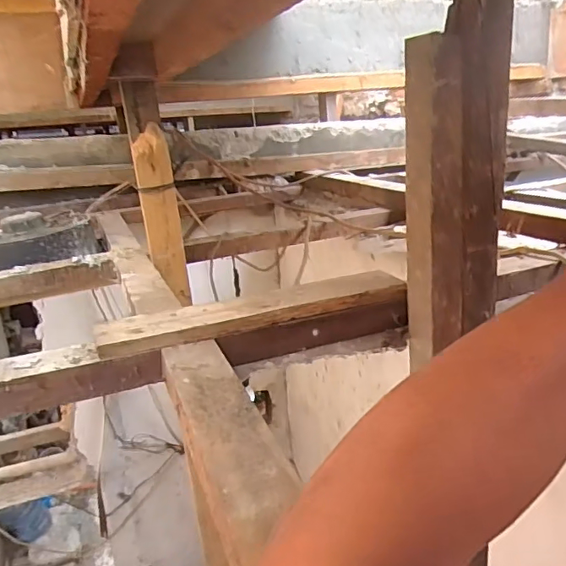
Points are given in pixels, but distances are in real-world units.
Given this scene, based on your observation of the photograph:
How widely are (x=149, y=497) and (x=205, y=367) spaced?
1.653 meters

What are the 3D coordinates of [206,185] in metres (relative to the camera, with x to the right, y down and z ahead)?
(-0.247, -0.315, 1.667)

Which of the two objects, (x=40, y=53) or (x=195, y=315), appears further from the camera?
(x=40, y=53)

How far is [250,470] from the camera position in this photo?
15.07 inches

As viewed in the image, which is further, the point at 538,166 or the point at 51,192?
the point at 538,166

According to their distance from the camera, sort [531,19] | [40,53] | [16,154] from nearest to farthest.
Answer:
1. [16,154]
2. [40,53]
3. [531,19]

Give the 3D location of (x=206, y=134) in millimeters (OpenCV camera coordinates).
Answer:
(-254, -493, 1715)

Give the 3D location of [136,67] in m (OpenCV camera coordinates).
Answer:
(-0.241, -0.354, 0.846)

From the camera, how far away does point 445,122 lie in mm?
586

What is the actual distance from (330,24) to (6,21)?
3.797ft

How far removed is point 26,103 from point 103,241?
0.764 meters

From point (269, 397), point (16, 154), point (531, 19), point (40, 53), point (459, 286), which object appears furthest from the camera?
point (531, 19)

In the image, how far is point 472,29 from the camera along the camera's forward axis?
0.578 metres

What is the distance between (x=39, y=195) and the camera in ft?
5.012

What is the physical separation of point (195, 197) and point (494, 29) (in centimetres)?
120.1

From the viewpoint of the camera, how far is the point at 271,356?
0.610 metres

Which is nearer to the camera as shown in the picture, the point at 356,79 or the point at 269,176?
the point at 269,176

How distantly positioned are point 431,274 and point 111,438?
4.980ft

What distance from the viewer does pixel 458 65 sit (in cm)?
58.3

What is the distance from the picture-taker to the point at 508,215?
93.3 centimetres

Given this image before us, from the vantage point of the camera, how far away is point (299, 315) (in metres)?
0.620

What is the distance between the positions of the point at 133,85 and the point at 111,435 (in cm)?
131.3

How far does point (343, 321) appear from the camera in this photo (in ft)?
2.114
